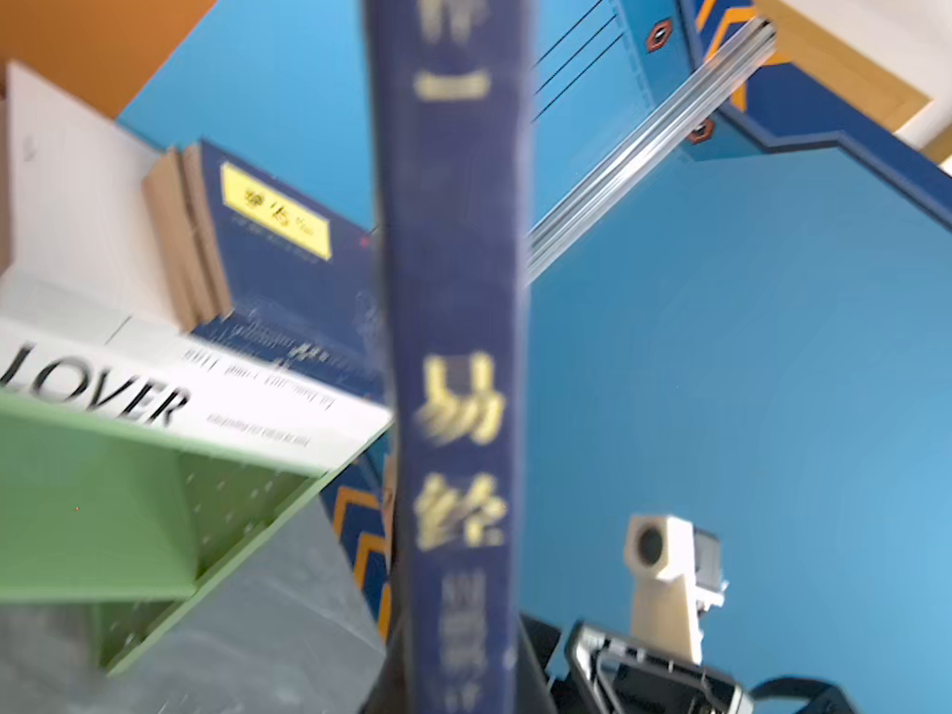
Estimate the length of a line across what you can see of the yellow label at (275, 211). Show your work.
Real size ≈ 8.4 cm
Opposite edges: (221, 180), (330, 243)
Size in pixels = √((330 - 221)² + (243 - 180)²) = 126 px
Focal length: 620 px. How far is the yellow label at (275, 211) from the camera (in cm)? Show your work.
Depth = focal length × real size / size in pixels = 620 × 8.4 / 126 = 41.3 cm
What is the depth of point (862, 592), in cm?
68.7
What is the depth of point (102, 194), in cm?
34.4
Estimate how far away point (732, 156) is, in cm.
89.2
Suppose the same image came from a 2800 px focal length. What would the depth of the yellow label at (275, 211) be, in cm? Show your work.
Depth = focal length × real size / size in pixels = 2800 × 8.4 / 126 = 186.7 cm
